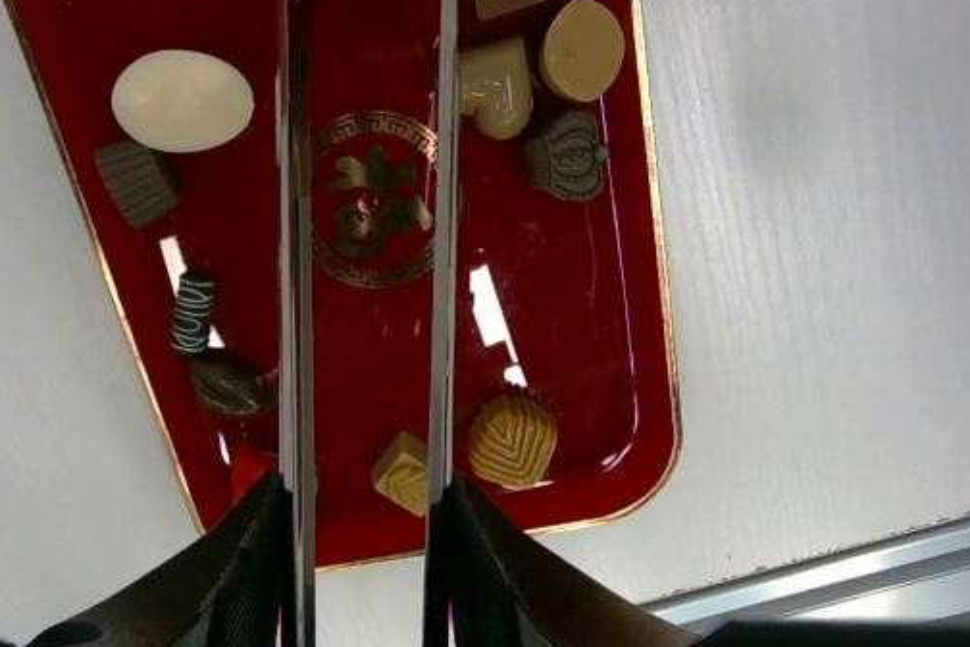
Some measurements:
Prompt: What depth would a depth sensor at the camera report for the red tray at (574, 268), in cm? Answer in JSON.
Response: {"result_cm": 24.3}

Prompt: How far away from the viewer does the chocolate at (564, 153) sit, in cm? Answer in JSON.
Response: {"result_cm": 21.8}

Prompt: How much is the width of the chocolate at (564, 153), in cm? Answer in JSON.
Response: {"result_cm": 2.3}

